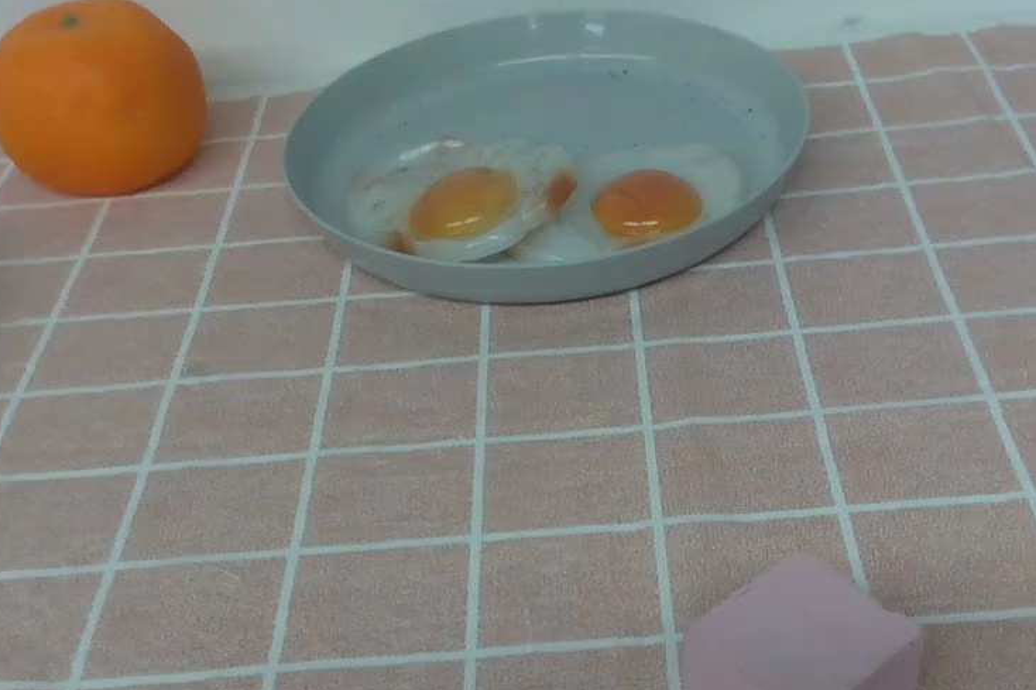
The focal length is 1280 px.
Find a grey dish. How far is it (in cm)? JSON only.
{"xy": [596, 82], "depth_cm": 50.5}
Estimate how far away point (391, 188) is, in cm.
45.2
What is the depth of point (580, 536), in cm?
32.9
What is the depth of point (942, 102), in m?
0.48
